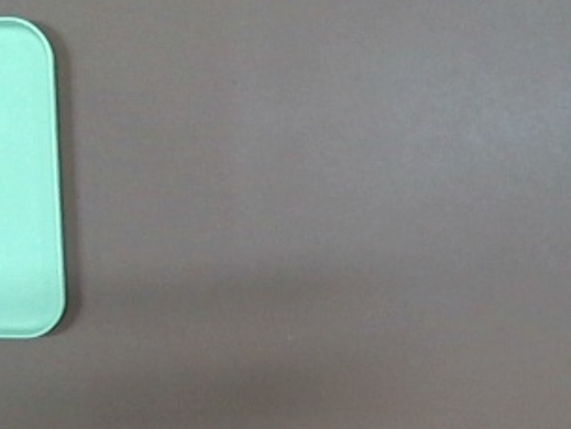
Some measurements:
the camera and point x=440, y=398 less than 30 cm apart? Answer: No.
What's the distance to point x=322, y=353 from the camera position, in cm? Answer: 60.9 cm, roughly.
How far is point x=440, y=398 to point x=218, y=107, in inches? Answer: It's about 12.1 in.
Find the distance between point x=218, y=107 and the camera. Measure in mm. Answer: It's about 612 mm away.
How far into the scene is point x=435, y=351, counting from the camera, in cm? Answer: It's 59.8 cm away.
